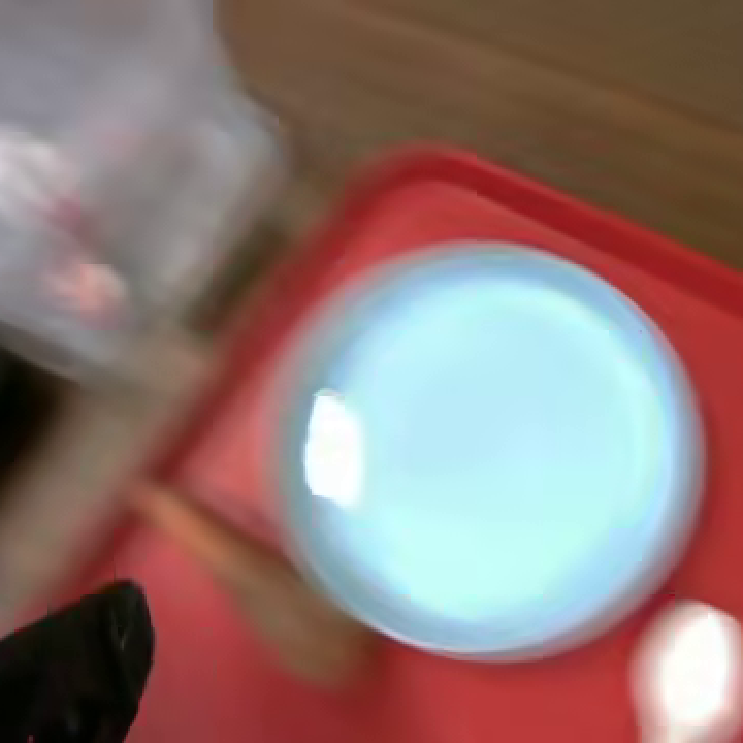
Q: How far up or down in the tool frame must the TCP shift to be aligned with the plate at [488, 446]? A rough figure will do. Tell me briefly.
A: You'd move 4 in down.
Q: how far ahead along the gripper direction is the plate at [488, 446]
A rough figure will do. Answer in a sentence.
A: The forward distance from the fingertips along the tool axis to the plate is 8 in.
